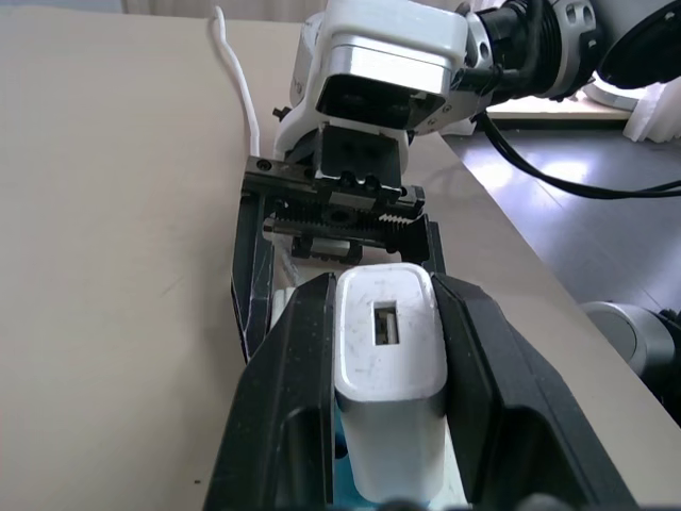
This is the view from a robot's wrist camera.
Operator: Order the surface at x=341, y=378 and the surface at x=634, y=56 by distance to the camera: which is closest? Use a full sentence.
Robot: Weighing the surface at x=341, y=378 against the surface at x=634, y=56 for camera distance, the nearer is the surface at x=341, y=378.
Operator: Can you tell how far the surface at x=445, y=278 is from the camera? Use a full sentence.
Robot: The depth at the surface at x=445, y=278 is 9.5 cm.
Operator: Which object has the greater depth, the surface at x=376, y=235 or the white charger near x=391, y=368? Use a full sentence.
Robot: Seen from the camera, of the surface at x=376, y=235 and the white charger near x=391, y=368 the further one is the surface at x=376, y=235.
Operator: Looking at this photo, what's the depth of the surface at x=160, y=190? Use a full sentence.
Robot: From where the picture was taken, the surface at x=160, y=190 is about 25.6 cm away.
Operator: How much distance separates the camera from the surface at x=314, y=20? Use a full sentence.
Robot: The camera is separated from the surface at x=314, y=20 by 22.8 cm.
